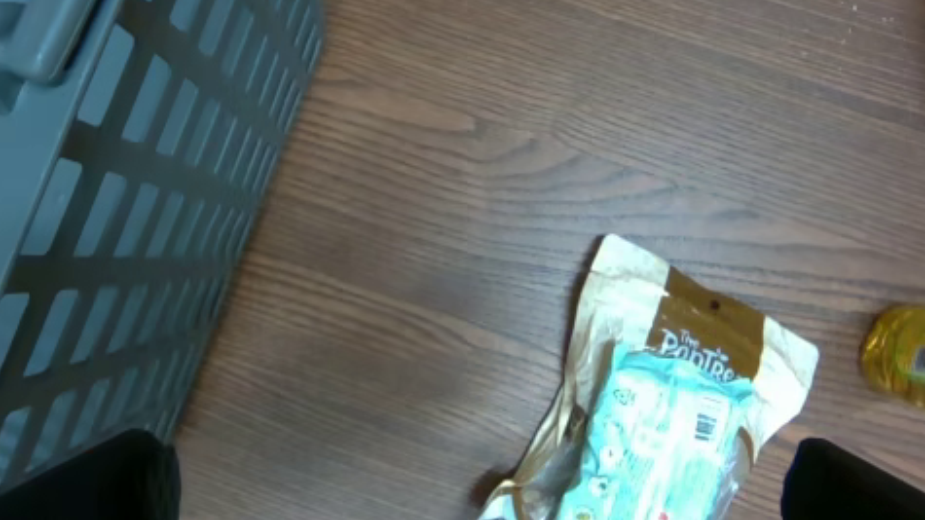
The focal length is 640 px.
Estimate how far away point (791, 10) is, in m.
0.407
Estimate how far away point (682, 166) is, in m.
0.400
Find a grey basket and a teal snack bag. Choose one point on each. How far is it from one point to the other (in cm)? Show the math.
Grey basket: at (74, 86), depth ~ 14.1 cm
Teal snack bag: at (686, 372), depth ~ 34.8 cm
Offset in the image plane ~ 23.3 cm
Depth offset = 34.8 - 14.1 = 20.7 cm
Distance = sqrt(offset in the image plane**2 + depth offset**2) = sqrt(23.3**2 + 20.7**2) = 31.2 cm
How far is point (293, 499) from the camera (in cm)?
38.6
